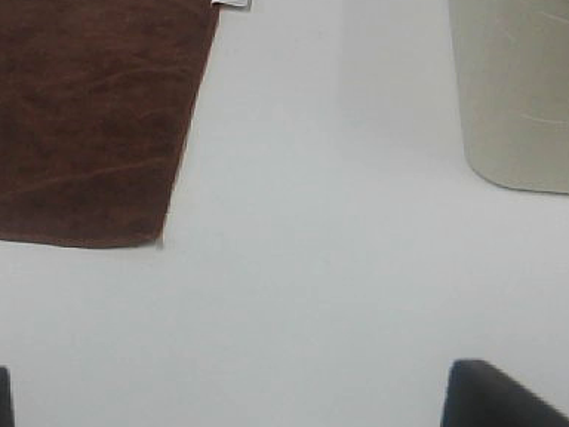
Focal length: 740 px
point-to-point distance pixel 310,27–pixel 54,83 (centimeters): 20.5
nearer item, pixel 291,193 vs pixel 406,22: pixel 291,193
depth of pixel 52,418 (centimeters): 37.2
